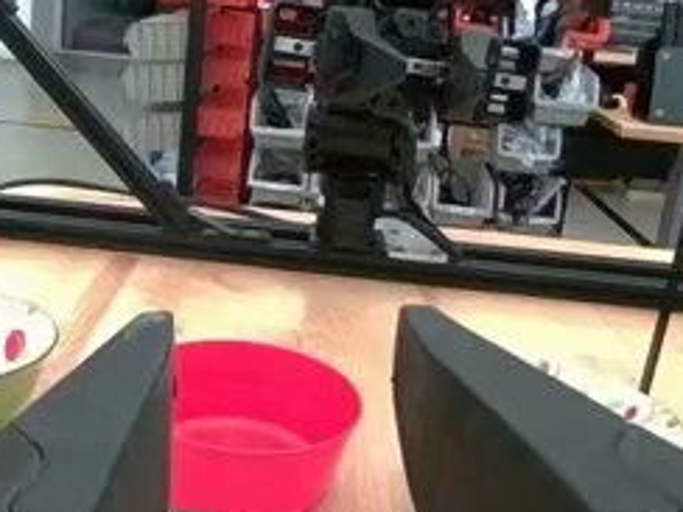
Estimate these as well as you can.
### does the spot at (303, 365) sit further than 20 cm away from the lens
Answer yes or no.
yes

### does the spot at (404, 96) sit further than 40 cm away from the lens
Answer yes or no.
yes

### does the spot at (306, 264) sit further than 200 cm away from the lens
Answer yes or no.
no

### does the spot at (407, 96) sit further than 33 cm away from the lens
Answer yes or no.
yes

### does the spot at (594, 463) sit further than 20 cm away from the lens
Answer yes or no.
no

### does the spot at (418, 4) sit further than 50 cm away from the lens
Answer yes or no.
yes

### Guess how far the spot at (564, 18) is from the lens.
233.9 cm

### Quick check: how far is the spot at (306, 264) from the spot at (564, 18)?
177.4 cm

